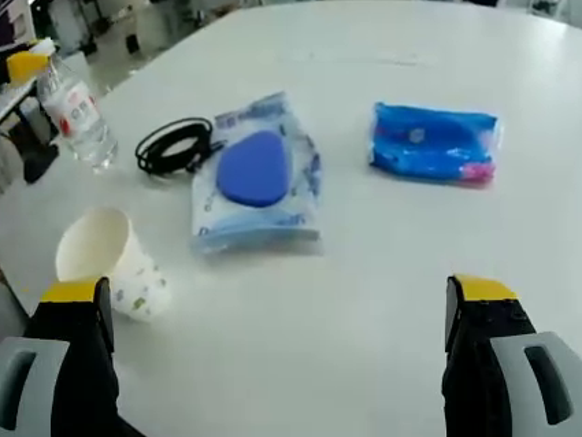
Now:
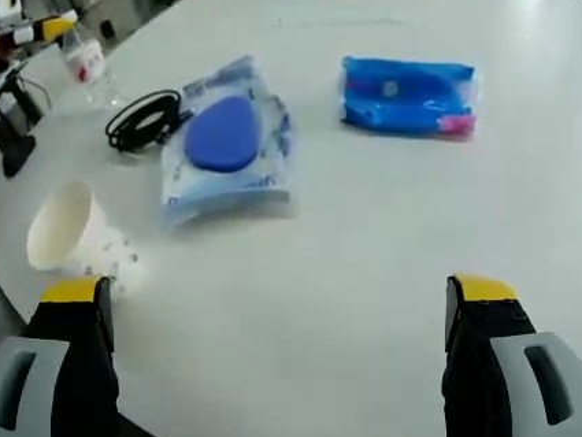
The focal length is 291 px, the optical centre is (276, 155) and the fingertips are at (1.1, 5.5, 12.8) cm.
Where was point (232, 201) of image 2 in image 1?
[264, 237]
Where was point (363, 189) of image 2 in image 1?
[388, 232]
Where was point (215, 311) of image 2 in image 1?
[240, 339]
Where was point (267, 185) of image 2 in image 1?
[297, 224]
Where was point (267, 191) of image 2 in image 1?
[298, 229]
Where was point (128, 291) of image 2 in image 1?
[153, 313]
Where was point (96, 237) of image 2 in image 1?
[130, 263]
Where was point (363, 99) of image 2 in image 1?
[391, 144]
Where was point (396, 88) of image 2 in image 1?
[423, 135]
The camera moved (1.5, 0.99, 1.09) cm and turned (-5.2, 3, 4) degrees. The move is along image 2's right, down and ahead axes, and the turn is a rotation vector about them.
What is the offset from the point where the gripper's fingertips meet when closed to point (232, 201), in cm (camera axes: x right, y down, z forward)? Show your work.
Same point in image 1: (264, 237)
Lens distortion: small
With the camera's turn undone = (264, 237) rotated by (5.2, -3, -4) degrees = (254, 210)
Disparity in x = 254 − 232 = 22 px
Pixels from centre = 254 − 276 = -22 px
Depth = (focal length × move right − pixels from centre × move ahead) / disparity = (291 × 1.5 − (-22) × 1.09) / 22 = (436.5 − (-23.98)) / 22 = 460.48 / 22 = 20.9 cm
Right of the camera = (x − centre x) × depth / focal length = (232 − 276) × 20.9 / 291 = -3.2 cm
Down from the camera = (y − centre y) × depth / focal length = (201 − 155) × 20.9 / 291 = 3.3 cm
Offset = (right, down, depth) − fingertips = (-3.2, 3.3, 20.9) − (1.1, 5.5, 12.8) = (-4.3, -2.2, 8.1) cm
Between the fingers? no
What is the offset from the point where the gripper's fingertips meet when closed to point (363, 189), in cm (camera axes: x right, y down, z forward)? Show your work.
Same point in image 1: (388, 232)
Lens distortion: too large to triangulate
Estimated depth ≈ 21.3 cm
Right of the camera ≈ 6.6 cm
Down from the camera ≈ 2.6 cm
Offset = (right, down, depth) − fingertips = (6.6, 2.6, 21.3) − (1.1, 5.5, 12.8) = (5.5, -2.9, 8.5) cm
Between the fingers? no
